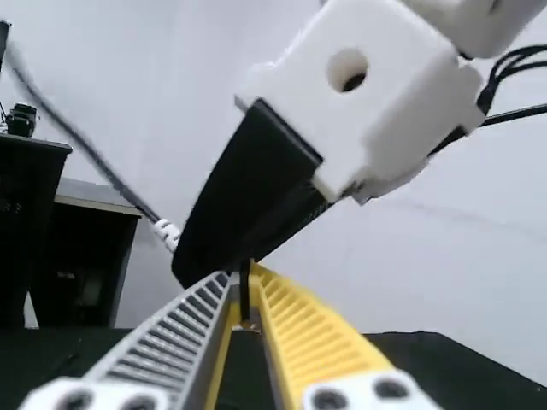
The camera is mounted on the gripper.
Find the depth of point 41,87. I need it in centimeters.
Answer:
I'd estimate 137.1 cm.
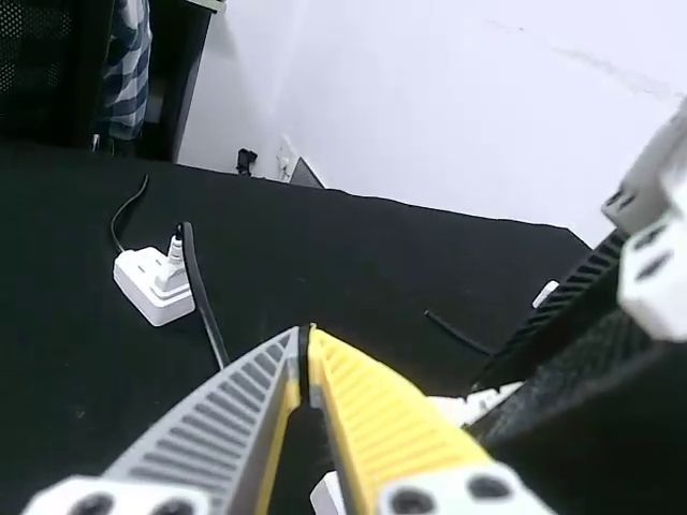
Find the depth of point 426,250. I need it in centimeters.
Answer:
I'd estimate 39.3 cm.
